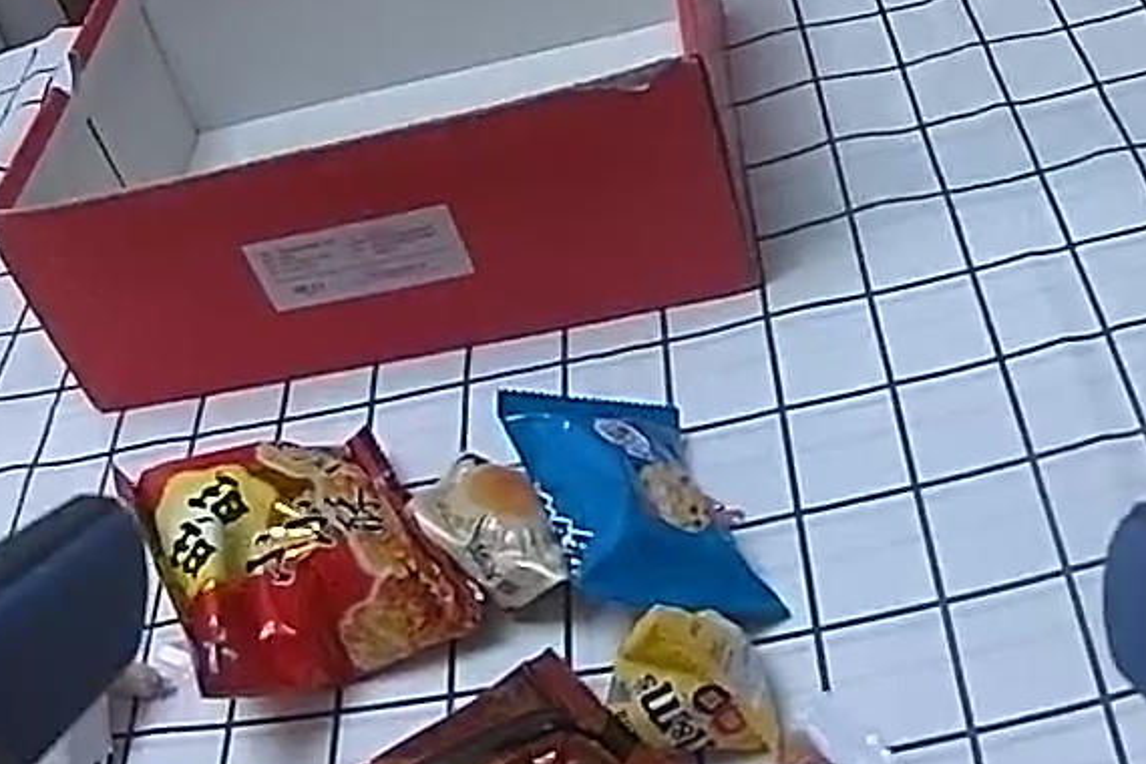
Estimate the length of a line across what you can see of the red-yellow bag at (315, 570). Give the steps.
True span ≈ 8.2 cm
Edges: (268, 444), (356, 679)
Span in the image = √((356 − 268)² + (679 − 444)²) = 251 px
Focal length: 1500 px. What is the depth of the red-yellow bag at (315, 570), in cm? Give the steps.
Depth = focal length × true span ÷ span in the image = 1500 × 8.2 ÷ 251 = 49.0 cm
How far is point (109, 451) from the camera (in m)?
0.58
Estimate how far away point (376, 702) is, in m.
0.45
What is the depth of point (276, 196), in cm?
52.7
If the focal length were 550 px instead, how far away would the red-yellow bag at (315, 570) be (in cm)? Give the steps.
Depth = focal length × true span ÷ span in the image = 550 × 8.2 ÷ 251 = 18.0 cm
